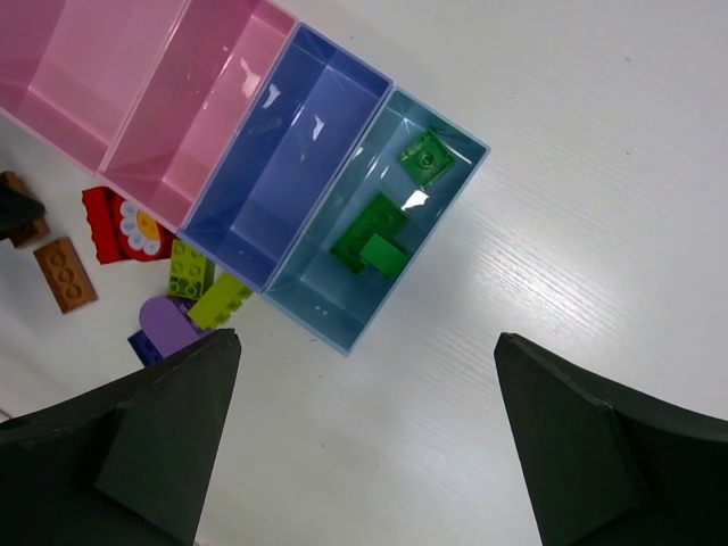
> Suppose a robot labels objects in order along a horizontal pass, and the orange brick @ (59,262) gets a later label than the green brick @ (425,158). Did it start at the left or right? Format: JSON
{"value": "right"}
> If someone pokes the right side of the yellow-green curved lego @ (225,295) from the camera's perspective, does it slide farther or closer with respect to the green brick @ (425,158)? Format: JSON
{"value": "farther"}
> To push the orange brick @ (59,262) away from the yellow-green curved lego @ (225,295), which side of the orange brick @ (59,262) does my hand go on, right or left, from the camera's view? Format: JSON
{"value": "right"}
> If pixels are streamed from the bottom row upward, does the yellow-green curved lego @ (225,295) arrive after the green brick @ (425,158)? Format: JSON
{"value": "no"}
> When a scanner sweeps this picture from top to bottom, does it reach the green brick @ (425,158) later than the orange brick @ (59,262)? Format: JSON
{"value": "no"}
